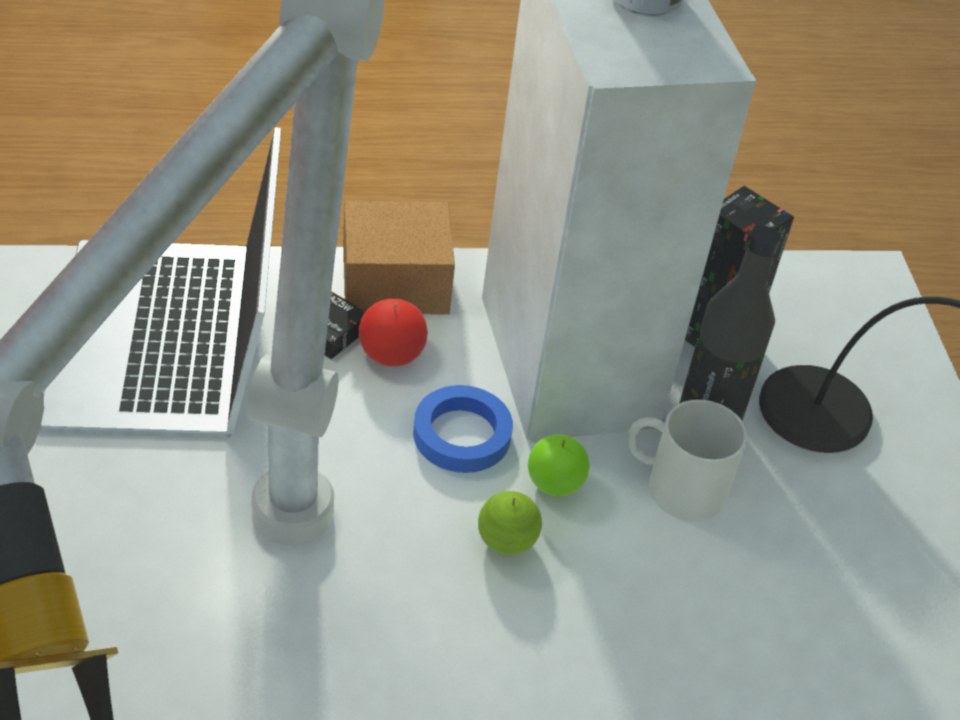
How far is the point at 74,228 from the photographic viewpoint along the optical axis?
112.27 inches

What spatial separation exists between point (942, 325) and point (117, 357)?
5.977ft

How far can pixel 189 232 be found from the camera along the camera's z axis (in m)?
2.876

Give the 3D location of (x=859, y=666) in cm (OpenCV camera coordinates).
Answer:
(39.2, 31.7, 148.9)

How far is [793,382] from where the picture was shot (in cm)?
174.6

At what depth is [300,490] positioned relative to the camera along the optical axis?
149.1 cm

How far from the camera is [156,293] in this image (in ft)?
5.761

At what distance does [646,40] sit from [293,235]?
388mm

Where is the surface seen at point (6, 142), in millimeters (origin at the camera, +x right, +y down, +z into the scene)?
(-993, -456, 3018)

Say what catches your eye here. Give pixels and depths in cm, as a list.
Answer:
- laptop (174, 341): 170.4 cm
- mug (688, 474): 155.1 cm

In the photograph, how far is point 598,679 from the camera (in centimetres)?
144.8

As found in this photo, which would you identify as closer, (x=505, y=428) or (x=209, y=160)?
(x=209, y=160)

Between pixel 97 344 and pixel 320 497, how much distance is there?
0.360 meters

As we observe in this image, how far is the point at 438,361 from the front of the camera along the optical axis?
68.45 inches

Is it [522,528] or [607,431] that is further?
[607,431]

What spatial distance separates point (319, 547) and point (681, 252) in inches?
19.36

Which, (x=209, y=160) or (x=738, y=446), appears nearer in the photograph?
(x=209, y=160)

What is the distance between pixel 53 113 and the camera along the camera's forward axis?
10.177ft
